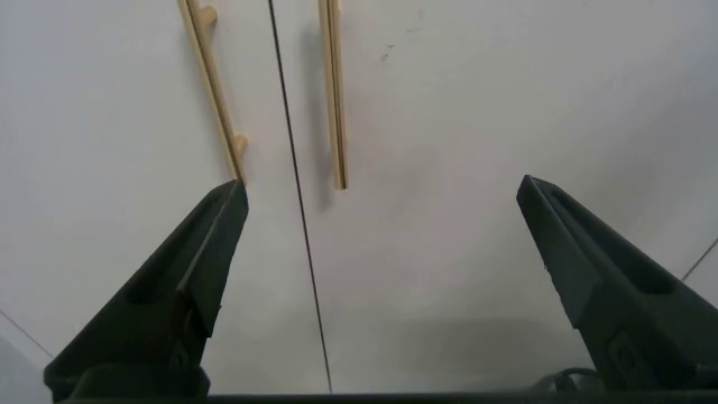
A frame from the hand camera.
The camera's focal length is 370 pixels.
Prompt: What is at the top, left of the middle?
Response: There are two gold-colored bar handles there.

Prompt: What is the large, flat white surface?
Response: It appears to be the front of cabinet doors.

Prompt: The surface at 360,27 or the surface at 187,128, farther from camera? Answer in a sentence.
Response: Between the surface at 360,27 and the surface at 187,128, the one lying at greater depth is the surface at 187,128.

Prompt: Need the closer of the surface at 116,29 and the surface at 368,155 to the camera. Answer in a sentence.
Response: Between the surface at 116,29 and the surface at 368,155, the one closer to the camera is the surface at 116,29.

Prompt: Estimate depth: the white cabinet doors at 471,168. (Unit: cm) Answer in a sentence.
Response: The range from the camera to the white cabinet doors at 471,168 is 29.5 centimeters.

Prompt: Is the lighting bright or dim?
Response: The lighting is fairly dim, with soft shadows on the white surface.

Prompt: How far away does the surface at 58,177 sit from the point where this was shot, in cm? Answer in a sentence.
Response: Looking through the camera, the surface at 58,177 is about 29.2 centimeters away.

